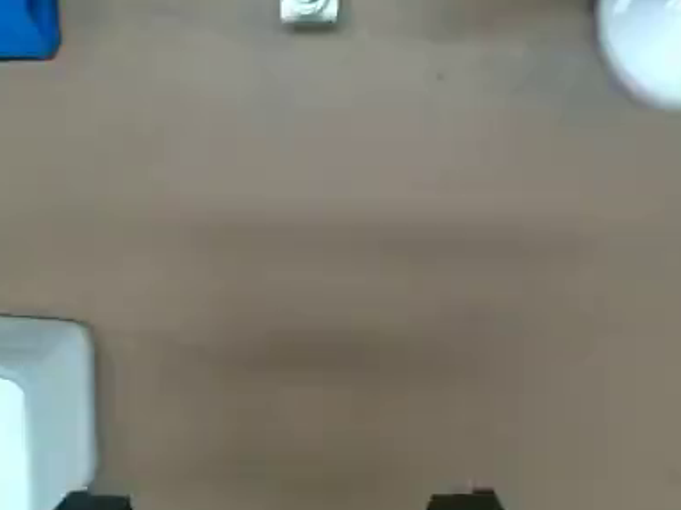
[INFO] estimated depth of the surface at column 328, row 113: 51 centimeters
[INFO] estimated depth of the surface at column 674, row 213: 52 centimeters
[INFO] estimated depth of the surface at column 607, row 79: 51 centimeters
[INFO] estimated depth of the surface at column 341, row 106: 51 centimeters
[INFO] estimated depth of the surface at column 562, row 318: 54 centimeters
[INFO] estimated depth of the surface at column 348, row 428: 56 centimeters
